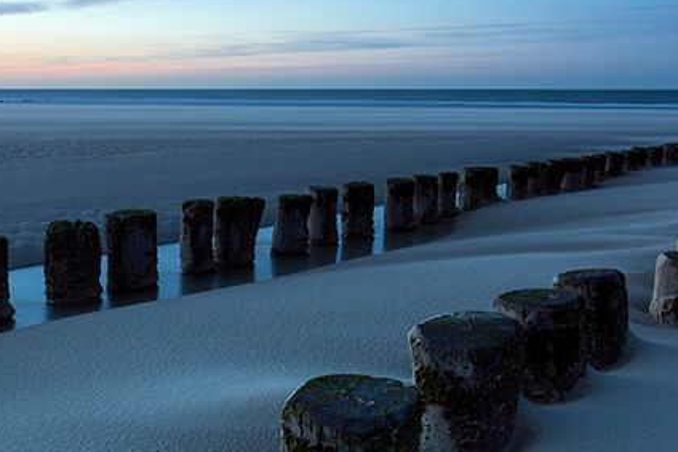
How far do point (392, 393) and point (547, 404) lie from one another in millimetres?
1301

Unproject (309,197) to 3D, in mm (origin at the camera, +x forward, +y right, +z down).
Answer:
(10451, -326, -307)

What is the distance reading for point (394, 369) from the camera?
454cm

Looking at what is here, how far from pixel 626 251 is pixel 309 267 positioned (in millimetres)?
3746

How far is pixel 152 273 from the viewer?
27.3ft

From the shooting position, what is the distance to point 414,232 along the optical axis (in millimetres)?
12124

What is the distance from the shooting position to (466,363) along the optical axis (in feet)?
10.1

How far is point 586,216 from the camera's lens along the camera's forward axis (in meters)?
11.6

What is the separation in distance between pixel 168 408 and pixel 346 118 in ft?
132

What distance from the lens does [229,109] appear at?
5910 cm

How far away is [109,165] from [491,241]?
11.8 metres

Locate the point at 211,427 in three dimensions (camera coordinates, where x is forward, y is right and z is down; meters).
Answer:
(3.67, -0.51, 0.81)

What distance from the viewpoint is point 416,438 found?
102 inches

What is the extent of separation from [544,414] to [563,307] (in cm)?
45

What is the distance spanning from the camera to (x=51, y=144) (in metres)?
24.0

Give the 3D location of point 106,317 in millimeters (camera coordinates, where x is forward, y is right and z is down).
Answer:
(6041, -1515, 604)

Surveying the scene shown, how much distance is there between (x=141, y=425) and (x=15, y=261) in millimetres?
6489

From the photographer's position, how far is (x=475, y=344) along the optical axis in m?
3.08
